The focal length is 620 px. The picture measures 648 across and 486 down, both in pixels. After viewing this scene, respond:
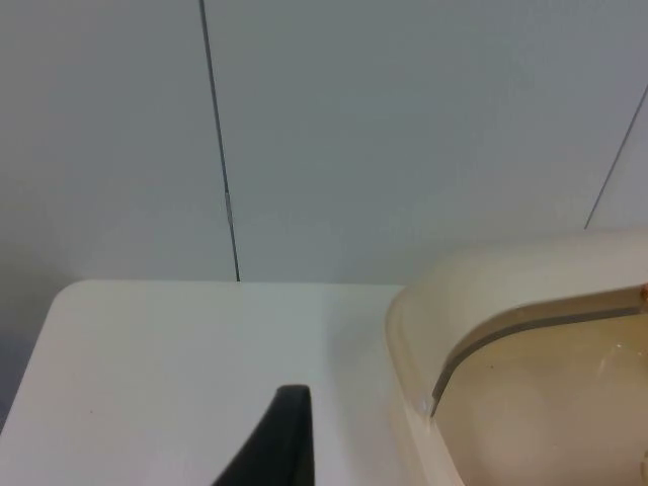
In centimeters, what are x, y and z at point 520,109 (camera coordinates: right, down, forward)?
(18.2, -13.6, 59.1)

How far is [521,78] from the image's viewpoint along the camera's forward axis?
1.857 ft

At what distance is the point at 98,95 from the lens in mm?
571

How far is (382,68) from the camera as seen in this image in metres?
0.56

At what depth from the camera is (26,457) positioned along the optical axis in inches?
23.49

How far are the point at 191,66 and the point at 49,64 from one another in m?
0.12

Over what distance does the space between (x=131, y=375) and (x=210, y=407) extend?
0.10 metres

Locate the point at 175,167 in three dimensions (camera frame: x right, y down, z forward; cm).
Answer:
(-15.5, -8.8, 63.4)

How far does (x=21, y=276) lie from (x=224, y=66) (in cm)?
39.5

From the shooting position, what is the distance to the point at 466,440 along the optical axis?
0.62 m

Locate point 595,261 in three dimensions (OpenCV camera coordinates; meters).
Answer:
(0.202, 0.006, 0.471)

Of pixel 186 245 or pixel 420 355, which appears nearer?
pixel 420 355

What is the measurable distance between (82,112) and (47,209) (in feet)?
0.47

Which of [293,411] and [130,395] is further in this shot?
[130,395]

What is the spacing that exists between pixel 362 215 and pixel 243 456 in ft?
1.90

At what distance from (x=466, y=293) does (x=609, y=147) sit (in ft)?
0.89

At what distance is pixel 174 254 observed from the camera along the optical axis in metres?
0.73

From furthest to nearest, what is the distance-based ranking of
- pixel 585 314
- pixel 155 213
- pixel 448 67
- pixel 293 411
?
pixel 155 213 > pixel 448 67 > pixel 585 314 > pixel 293 411

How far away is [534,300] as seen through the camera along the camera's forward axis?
440 mm

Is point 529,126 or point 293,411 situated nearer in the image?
point 293,411

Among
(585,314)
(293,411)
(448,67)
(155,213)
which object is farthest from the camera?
(155,213)

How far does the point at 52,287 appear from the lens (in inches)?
30.30

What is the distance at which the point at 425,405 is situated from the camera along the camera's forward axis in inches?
19.20
